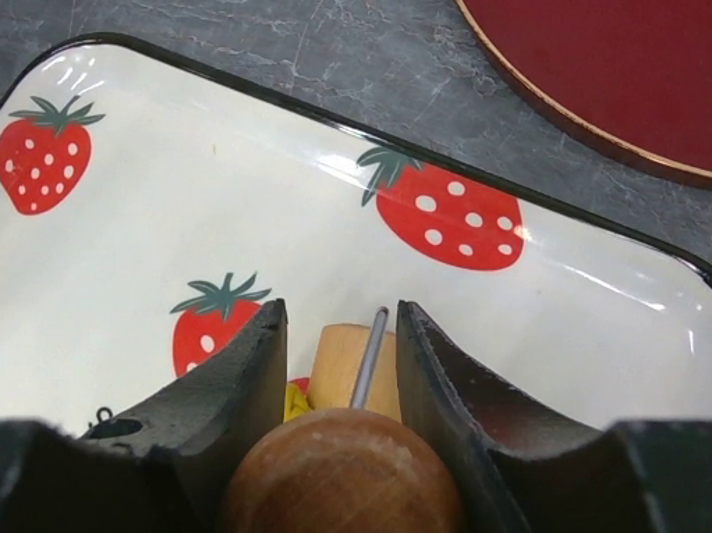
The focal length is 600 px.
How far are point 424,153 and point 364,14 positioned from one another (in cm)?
9.1

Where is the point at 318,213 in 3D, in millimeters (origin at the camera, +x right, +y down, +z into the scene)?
(-17, -24, 271)

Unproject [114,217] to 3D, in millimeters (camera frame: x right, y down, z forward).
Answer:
(-113, -23, 280)

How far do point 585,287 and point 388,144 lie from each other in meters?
0.106

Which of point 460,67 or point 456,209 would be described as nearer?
point 456,209

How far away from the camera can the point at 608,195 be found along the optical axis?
0.266 m

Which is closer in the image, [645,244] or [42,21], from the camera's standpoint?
[645,244]

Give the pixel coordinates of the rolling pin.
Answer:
(340, 501)

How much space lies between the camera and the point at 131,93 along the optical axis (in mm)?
296

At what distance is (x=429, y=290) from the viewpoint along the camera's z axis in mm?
257

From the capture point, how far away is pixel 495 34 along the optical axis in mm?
284

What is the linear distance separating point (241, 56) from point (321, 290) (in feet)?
0.438

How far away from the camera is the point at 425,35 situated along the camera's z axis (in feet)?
0.979

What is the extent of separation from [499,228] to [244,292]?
0.114 m

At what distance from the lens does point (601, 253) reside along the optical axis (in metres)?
0.255

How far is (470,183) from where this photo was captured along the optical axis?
0.263m

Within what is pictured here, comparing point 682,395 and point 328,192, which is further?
point 328,192

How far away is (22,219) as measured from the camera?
284mm
